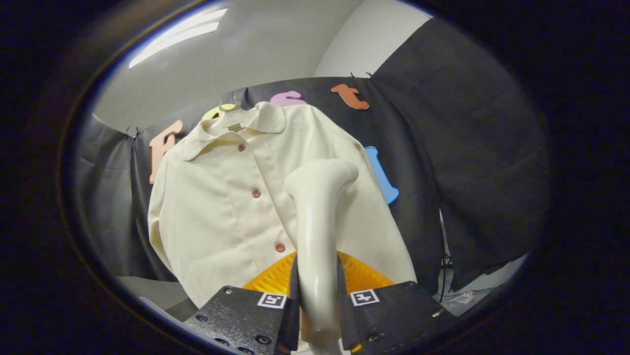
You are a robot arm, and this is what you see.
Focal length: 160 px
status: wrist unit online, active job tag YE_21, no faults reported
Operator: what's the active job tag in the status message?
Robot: the active job tag is YE_21.
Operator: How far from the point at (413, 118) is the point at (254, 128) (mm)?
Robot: 941 mm
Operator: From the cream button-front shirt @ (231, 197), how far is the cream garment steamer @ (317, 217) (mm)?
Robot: 161 mm
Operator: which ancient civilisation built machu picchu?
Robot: machu picchu was built by the inca.
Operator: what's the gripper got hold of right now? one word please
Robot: steamer
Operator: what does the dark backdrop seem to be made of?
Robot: it looks like it's made of black fabric.
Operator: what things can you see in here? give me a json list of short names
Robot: ["cream button-front shirt", "white garment steamer", "black curtain", "colourful letter shapes", "gripper fingers", "ceiling light"]
